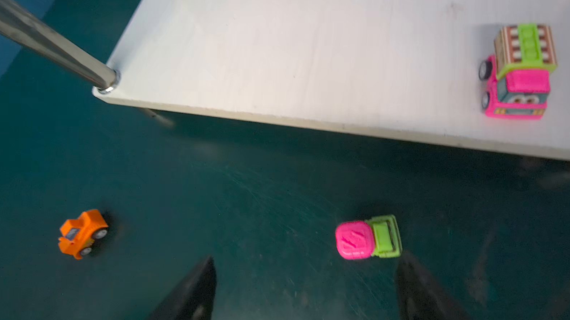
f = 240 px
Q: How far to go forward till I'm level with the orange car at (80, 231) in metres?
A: Around 0.130 m
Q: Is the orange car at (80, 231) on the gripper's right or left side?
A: Left
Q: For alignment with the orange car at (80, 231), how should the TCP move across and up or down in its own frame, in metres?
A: Left 0.237 m, down 0.126 m
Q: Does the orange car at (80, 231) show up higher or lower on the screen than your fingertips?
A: Higher
